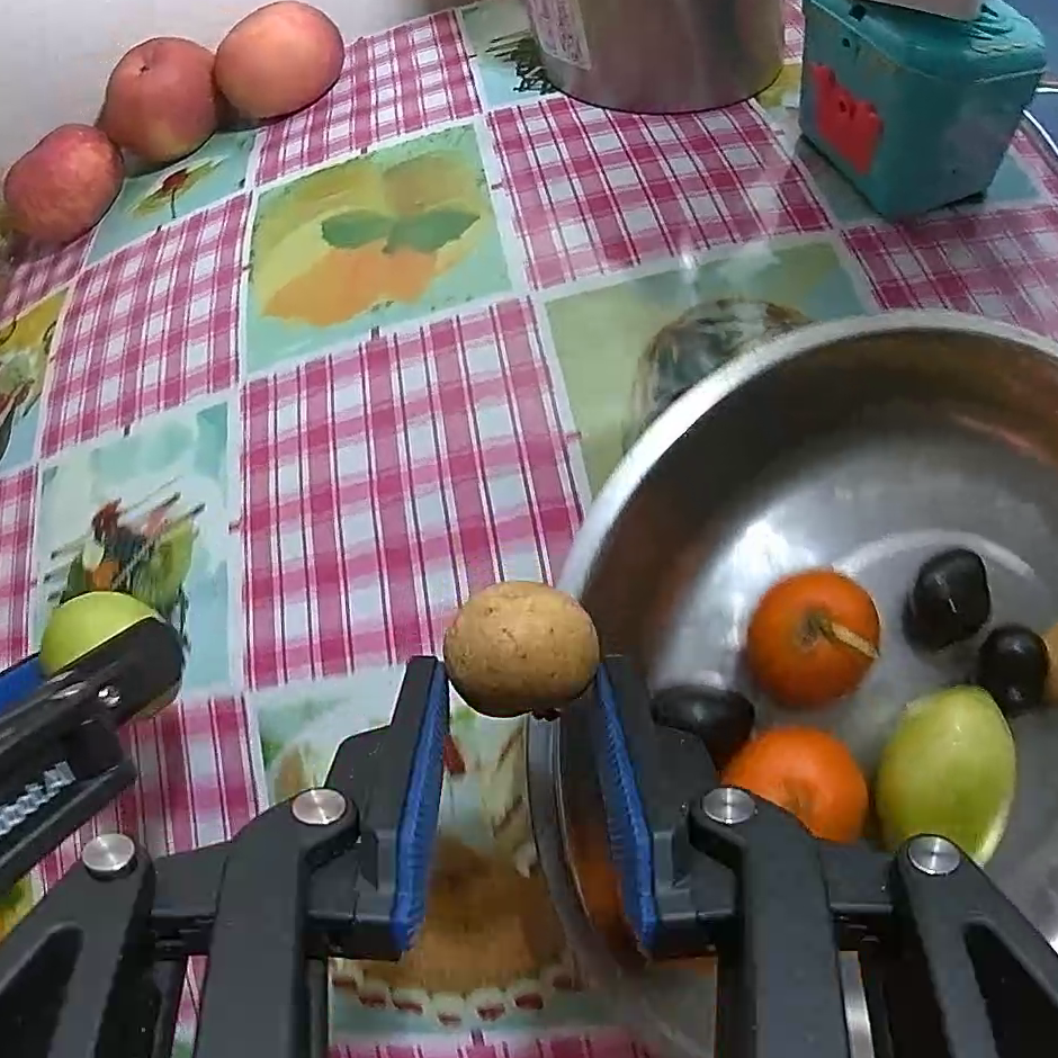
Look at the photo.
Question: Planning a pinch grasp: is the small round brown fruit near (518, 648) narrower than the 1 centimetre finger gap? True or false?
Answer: false

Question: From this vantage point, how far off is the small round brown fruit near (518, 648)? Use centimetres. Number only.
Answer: 10.9

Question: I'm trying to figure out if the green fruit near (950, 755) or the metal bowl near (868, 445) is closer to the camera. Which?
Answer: green fruit

